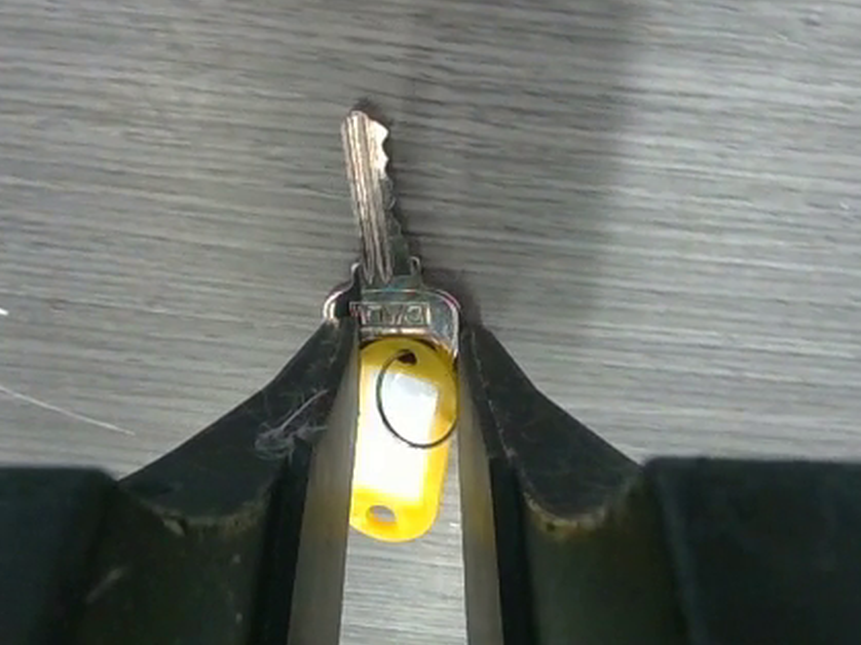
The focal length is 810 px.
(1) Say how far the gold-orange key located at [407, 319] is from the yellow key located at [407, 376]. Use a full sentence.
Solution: The vector from the gold-orange key located at [407, 319] to the yellow key located at [407, 376] has a length of 0.4 inches.
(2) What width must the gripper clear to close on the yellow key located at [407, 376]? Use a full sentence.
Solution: Side to side, the width of the yellow key located at [407, 376] is about 0.6 inches.
